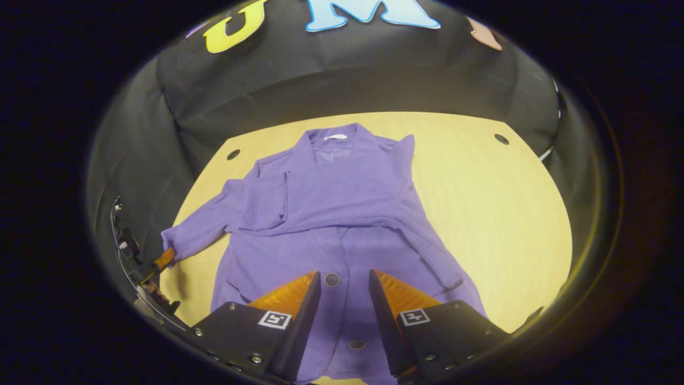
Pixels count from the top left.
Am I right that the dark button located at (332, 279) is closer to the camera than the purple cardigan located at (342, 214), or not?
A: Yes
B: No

A

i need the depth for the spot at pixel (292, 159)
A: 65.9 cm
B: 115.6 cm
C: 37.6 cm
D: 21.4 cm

C

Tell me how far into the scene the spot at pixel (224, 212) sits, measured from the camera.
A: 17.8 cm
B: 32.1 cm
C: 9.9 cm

B

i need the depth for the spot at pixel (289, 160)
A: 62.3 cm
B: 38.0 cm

B

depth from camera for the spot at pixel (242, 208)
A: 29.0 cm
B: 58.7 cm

A

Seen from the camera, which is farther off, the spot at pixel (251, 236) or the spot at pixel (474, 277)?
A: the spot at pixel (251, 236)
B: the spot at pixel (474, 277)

A

